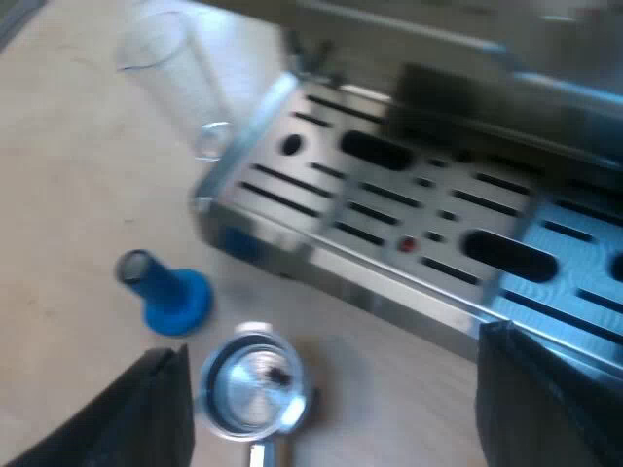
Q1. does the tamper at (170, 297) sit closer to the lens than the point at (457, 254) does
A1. nope

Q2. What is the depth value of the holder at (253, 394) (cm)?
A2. approximately 34.3 centimetres

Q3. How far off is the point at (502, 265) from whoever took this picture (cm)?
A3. approximately 33.3 centimetres

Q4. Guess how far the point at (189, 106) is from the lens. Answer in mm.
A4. approximately 437 millimetres

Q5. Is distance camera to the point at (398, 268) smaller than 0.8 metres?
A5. yep

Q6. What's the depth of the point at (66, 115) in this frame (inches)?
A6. approximately 22.3 inches

